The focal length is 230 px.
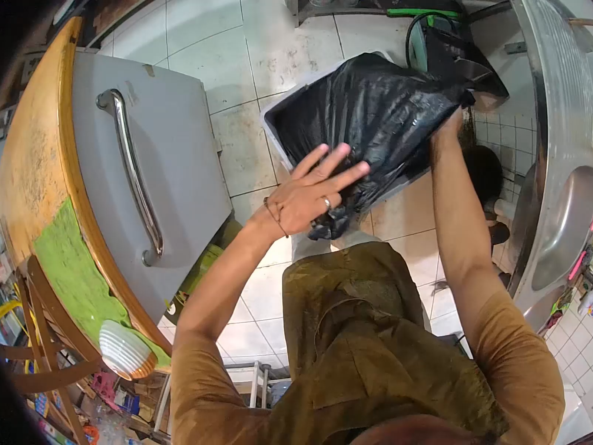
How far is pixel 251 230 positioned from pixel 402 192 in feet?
2.898

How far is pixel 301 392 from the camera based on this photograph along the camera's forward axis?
8.84 inches

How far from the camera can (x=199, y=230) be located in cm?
62.4

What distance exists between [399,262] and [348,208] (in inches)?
15.05

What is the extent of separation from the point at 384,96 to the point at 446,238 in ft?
0.796

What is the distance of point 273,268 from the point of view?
1198 mm

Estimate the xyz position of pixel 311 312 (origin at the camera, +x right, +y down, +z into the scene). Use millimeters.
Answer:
(31, 214, 517)

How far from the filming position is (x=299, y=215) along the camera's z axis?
335 millimetres

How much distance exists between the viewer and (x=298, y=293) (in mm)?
577

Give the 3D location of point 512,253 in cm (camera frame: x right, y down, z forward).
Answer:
(51.0, 7.3, 35.7)

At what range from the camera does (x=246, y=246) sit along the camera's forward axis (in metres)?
0.335

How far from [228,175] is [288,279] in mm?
604

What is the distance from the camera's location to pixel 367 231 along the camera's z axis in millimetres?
1067

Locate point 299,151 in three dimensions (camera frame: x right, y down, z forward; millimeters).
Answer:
(4, -136, 423)

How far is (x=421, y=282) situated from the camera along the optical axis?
1.198 m

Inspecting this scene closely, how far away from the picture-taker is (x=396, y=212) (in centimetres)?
103.3
